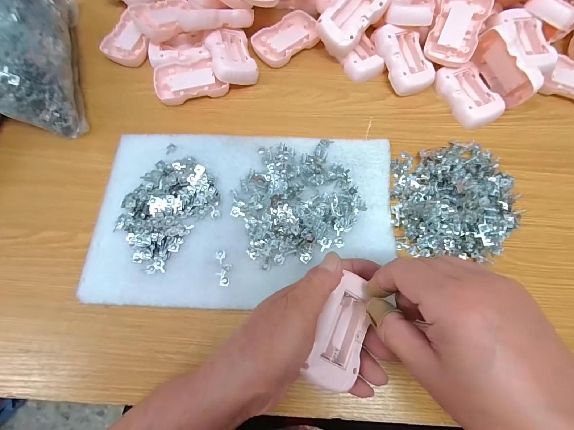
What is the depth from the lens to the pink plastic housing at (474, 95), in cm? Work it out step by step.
Edge pixels: (442, 66), (489, 122)
Real size parallel to the image plane ≈ 8.7 cm
Size in the image = √((489 − 442)² + (122 − 66)²) = 73 px
Focal length ≈ 280 px
Distance = focal length × real size ÷ size in the image = 280 × 8.7 ÷ 73 = 33.4 cm
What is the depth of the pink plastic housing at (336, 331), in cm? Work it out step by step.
Edge pixels: (359, 275), (323, 389)
Real size parallel to the image plane ≈ 9.3 cm
Size in the image = √((359 − 323)² + (389 − 275)²) = 120 px
Distance = focal length × real size ÷ size in the image = 280 × 9.3 ÷ 120 = 21.7 cm
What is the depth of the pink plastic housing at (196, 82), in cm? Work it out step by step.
Edge pixels: (158, 98), (229, 84)
Real size parallel to the image plane ≈ 8.8 cm
Size in the image = √((229 − 158)² + (98 − 84)²) = 72 px
Distance = focal length × real size ÷ size in the image = 280 × 8.8 ÷ 72 = 34.2 cm
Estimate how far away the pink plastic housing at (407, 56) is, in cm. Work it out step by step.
Edge pixels: (387, 24), (417, 92)
Real size parallel to the image plane ≈ 9.1 cm
Size in the image = √((417 − 387)² + (92 − 24)²) = 74 px
Distance = focal length × real size ÷ size in the image = 280 × 9.1 ÷ 74 = 34.4 cm
